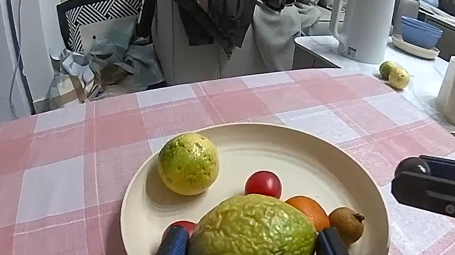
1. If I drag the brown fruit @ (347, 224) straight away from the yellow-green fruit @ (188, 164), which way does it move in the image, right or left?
right
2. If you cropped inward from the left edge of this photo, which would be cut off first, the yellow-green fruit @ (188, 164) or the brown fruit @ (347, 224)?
the yellow-green fruit
